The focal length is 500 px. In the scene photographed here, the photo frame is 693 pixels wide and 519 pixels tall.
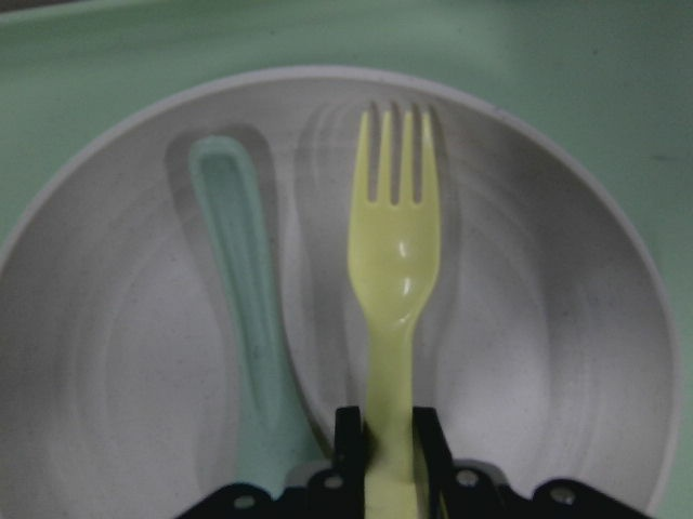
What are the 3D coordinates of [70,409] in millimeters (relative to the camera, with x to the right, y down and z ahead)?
(-86, 46, 155)

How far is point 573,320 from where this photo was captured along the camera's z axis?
15.6cm

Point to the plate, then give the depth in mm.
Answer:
(541,325), 159 mm

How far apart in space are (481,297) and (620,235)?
0.046 meters

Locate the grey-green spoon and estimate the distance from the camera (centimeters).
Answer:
(244, 293), 15.1 centimeters

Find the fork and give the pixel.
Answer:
(395, 271)

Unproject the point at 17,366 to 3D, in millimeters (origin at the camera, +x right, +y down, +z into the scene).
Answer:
(-95, 30, 144)

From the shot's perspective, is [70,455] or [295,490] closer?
[295,490]

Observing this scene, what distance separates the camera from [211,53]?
141mm

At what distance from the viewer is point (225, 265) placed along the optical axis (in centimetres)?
14.8

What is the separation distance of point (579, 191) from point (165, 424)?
148 millimetres

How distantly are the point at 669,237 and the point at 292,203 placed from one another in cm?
11.9

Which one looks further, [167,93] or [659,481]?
[659,481]

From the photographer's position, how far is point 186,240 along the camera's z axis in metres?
0.149

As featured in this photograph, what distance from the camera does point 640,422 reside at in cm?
15.8

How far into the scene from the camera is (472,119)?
0.141 meters

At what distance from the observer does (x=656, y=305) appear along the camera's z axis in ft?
0.519

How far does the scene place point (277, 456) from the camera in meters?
0.159

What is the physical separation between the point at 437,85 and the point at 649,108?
0.065 meters

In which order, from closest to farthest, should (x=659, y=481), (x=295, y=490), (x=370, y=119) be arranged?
(x=295, y=490) < (x=370, y=119) < (x=659, y=481)
